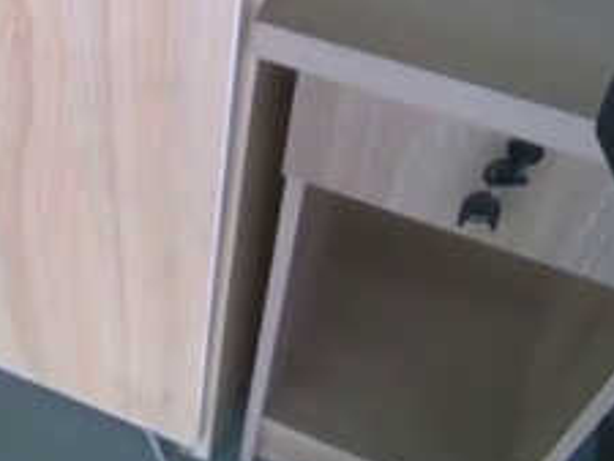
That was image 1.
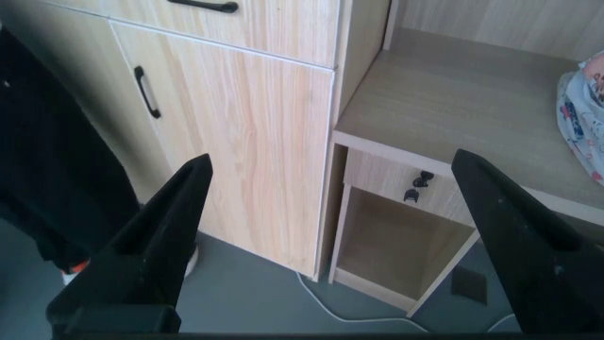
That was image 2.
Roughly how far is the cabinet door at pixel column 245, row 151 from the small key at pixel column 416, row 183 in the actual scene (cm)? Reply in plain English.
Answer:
The distance separating the cabinet door at pixel column 245, row 151 and the small key at pixel column 416, row 183 is roughly 37.2 cm.
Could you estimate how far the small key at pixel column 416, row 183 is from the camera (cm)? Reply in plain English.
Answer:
The z-distance from the camera to the small key at pixel column 416, row 183 is 54.1 cm.
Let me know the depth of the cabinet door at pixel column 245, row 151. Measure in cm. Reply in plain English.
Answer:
The distance from the camera to the cabinet door at pixel column 245, row 151 is 71.0 cm.
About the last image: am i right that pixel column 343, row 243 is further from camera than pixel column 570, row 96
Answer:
Yes
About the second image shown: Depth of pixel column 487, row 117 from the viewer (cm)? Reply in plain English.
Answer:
The picture puts pixel column 487, row 117 at a depth of 57.2 cm.
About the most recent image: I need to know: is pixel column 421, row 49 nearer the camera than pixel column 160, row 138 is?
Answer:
Yes
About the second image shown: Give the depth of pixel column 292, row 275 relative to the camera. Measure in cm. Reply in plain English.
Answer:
The distance from the camera to pixel column 292, row 275 comes out to 110.1 cm.
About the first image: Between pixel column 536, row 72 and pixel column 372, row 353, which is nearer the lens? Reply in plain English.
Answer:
Comparing pixel column 372, row 353 with pixel column 536, row 72, the nearer to the camera is pixel column 536, row 72.
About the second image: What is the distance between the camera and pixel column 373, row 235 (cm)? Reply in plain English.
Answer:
Pixel column 373, row 235 has a depth from the camera of 104.6 cm.
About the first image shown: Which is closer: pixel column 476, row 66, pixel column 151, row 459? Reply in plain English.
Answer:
Checking pixel column 476, row 66 against pixel column 151, row 459, the one with less depth is pixel column 476, row 66.
